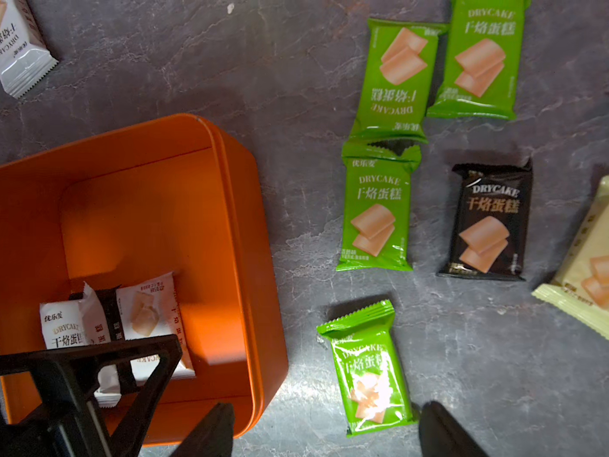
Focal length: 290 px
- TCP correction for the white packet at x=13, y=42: 26.2 centimetres left; 12.7 centimetres up.
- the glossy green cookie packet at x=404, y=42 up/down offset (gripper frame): 11.8 centimetres up.
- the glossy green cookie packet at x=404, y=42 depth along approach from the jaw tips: 16.6 centimetres.
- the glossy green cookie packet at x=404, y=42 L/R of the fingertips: Right.
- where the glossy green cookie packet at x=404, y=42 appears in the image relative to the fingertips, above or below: Above.
